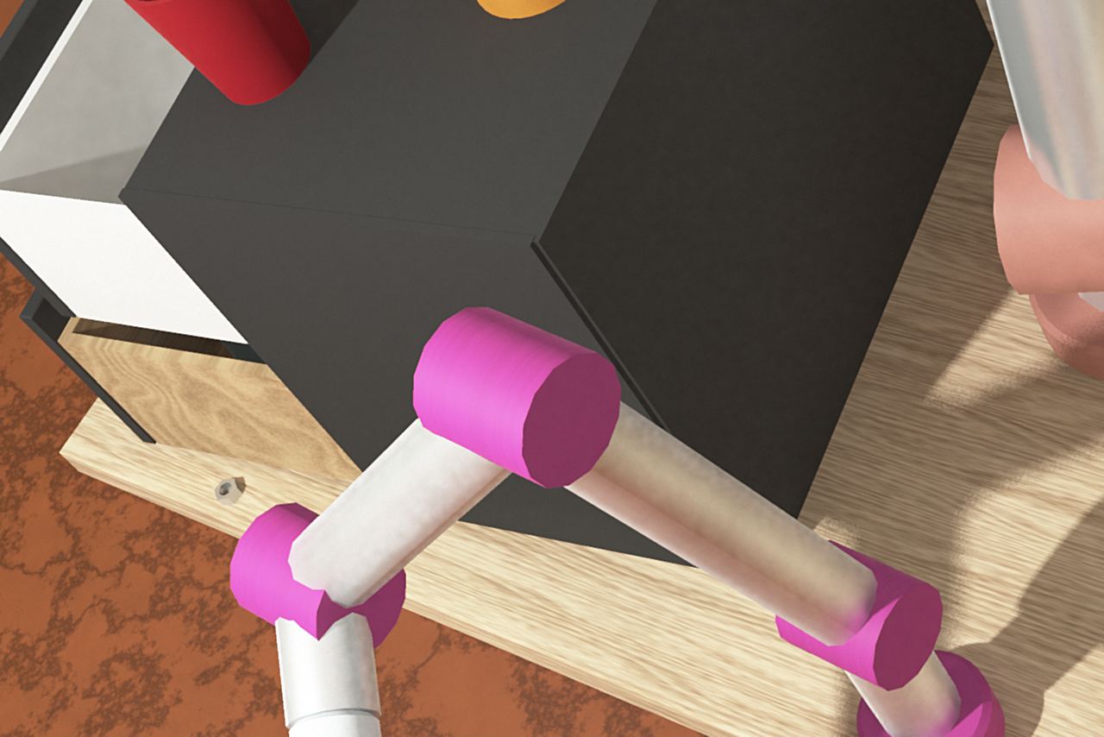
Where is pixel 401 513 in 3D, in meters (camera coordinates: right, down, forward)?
(-0.066, 0.063, 1.088)

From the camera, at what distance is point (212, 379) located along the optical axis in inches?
63.54

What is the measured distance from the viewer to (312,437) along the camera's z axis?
5.352 feet

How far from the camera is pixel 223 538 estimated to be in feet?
9.24

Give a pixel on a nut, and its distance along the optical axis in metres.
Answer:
(223, 490), 1.718 metres

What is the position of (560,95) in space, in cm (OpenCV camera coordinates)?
(0.4, -14.2, 129.4)

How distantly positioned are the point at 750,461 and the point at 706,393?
0.07 m

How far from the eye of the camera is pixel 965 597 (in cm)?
143.0

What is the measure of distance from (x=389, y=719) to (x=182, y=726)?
257 millimetres

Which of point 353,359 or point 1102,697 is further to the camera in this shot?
point 353,359

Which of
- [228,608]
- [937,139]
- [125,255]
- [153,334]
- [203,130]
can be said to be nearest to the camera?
[203,130]

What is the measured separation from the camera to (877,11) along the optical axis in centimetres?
151.3

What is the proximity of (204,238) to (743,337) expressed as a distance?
0.31 meters

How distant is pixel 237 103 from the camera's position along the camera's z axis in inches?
55.11

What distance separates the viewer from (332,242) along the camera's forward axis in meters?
1.33

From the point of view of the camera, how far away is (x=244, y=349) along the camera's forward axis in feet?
5.62

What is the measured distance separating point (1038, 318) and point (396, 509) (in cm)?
53.8

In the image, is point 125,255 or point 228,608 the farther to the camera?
point 228,608
